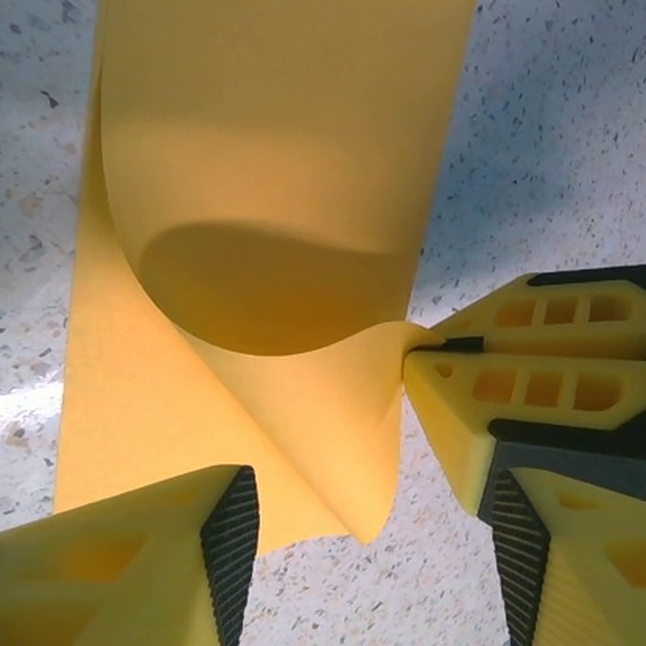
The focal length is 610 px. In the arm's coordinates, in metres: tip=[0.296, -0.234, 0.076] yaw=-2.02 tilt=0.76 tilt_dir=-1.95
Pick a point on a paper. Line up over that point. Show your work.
Paper: at (274, 101)
Where the gripper would land: (176, 335)
Error right in the picture ≈ 0.030 m
Error up in the picture ≈ 0.049 m
Picture right, in the arm's axes = (cos(yaw), sin(yaw)) = (cos(-2.02), sin(-2.02)) = (-0.434, -0.901)
Picture up, in the arm's axes = (-sin(yaw), cos(yaw)) = (0.901, -0.434)
Move = error right * picture right + error up * picture up = 0.030 * (-0.434, -0.901) + 0.049 * (0.901, -0.434) = (0.031, -0.048) m
New position = tip + move = (0.296, -0.234) + (0.031, -0.048) = (0.327, -0.282) m
Distance to move = sqrt(0.031^2 + (-0.048)^2) = 0.057 m
Already lined up (within 0.02 m)? 0.057 >= 0.02, so no
